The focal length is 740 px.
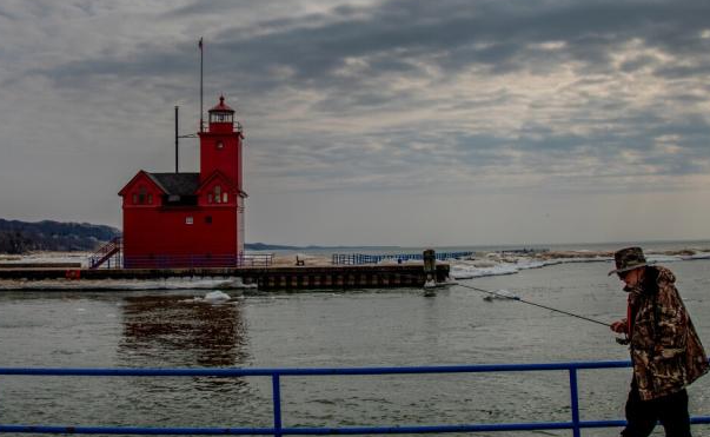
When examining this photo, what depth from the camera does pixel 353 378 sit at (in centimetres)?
1620

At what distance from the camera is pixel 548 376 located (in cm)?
1589

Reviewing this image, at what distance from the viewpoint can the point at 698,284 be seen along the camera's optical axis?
4702 centimetres

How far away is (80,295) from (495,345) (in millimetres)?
31375

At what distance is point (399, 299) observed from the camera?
40635mm

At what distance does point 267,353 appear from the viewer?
19938 mm

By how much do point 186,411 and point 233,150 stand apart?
37851 mm

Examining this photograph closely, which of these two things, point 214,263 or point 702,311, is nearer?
point 702,311

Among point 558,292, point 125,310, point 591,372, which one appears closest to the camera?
point 591,372

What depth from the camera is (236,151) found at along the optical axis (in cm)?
4976

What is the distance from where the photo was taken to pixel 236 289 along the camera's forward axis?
46429mm

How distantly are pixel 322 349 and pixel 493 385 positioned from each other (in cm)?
709

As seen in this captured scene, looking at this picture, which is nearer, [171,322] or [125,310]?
[171,322]

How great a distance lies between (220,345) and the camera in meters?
21.5

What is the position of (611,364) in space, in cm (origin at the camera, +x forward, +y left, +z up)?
(561, -190, -108)

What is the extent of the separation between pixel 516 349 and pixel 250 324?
10.9 metres

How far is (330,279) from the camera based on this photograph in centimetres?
5032

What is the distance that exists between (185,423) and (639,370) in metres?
9.07

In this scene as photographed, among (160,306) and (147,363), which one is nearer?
(147,363)

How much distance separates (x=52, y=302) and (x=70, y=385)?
1060 inches

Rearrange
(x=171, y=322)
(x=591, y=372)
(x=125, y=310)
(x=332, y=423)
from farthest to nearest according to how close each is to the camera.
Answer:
(x=125, y=310) → (x=171, y=322) → (x=591, y=372) → (x=332, y=423)

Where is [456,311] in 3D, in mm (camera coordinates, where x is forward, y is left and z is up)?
(32828, -4420, -4065)

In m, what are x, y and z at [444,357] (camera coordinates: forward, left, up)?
(19.05, -2.26, -3.51)
